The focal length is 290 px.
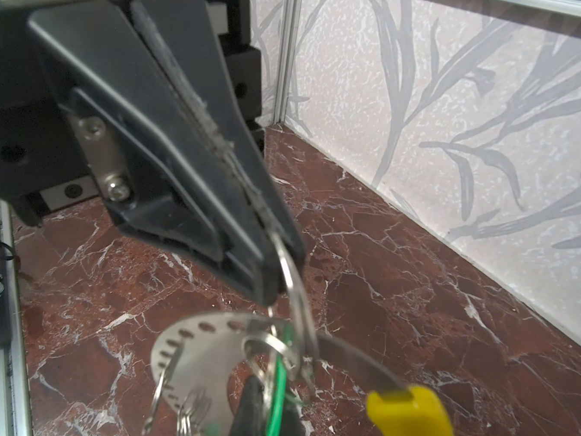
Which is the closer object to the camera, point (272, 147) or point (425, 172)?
point (425, 172)

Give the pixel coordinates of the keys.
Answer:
[190,419]

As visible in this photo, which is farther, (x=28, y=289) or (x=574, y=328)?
(x=574, y=328)

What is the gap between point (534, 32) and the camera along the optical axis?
474 mm

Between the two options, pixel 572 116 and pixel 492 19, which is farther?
pixel 492 19

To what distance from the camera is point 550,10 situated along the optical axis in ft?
1.496

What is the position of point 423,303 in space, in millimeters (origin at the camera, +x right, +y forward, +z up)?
(221, 513, -136)

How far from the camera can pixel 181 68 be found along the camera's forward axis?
68 millimetres

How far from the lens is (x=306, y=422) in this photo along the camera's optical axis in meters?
0.355

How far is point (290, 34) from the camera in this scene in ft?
2.676

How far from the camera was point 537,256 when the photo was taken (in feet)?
1.818

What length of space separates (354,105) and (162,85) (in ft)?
2.451

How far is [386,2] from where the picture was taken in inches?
24.33

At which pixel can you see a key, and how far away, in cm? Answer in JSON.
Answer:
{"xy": [273, 405], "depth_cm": 7.6}

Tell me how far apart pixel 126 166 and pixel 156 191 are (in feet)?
0.038

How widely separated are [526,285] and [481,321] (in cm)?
14.3

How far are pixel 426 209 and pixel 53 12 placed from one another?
2.343ft

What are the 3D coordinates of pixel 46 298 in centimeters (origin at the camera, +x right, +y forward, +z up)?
(-36.6, 39.9, -11.3)

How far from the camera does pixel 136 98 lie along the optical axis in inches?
2.34
